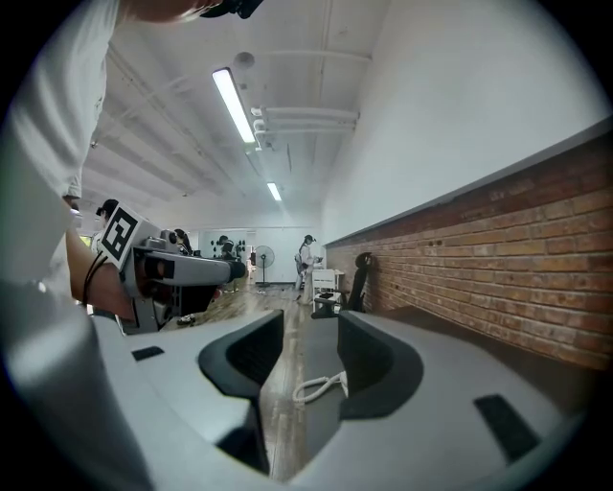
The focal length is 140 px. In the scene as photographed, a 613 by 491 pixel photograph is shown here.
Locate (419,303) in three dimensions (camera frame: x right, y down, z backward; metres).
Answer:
(0.765, 0.447, -0.845)

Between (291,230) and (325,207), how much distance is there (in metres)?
1.456

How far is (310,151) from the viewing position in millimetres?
2595

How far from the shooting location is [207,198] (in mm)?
4612

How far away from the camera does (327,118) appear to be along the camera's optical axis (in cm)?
147.6

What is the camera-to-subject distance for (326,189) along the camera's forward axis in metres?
3.981

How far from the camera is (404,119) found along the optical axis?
69.8cm

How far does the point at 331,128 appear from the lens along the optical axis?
63.88 inches

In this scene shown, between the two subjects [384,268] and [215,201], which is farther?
[215,201]

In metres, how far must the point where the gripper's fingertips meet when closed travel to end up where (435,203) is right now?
0.940

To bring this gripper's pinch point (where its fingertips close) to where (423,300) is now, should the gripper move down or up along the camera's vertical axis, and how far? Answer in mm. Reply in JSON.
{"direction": "down", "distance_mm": 356}

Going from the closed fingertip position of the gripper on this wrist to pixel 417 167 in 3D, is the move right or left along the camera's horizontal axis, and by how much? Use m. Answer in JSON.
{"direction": "right", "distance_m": 0.637}

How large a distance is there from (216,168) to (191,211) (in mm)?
2633

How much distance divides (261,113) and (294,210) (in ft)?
12.107

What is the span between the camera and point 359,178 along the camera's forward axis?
63.63 inches

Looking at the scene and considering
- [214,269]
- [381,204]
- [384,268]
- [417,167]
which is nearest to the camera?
[214,269]

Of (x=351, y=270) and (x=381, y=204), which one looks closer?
(x=381, y=204)

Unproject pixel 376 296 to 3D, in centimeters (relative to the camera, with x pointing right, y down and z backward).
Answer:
(73.3, 62.8, -148.6)

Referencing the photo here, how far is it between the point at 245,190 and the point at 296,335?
4551 mm

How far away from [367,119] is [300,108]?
769 millimetres

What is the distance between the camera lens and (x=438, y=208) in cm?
70.5

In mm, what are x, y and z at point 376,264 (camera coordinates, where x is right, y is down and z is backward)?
(727, 261, -1520)

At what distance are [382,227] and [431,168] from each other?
0.853 metres

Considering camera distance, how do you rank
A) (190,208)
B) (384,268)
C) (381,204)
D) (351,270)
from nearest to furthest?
(381,204) → (384,268) → (351,270) → (190,208)

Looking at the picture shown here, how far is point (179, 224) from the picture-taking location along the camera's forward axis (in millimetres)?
4457

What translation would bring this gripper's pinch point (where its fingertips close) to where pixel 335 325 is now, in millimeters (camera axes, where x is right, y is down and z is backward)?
(142, 420, -630)

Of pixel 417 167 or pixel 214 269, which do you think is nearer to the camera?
pixel 214 269
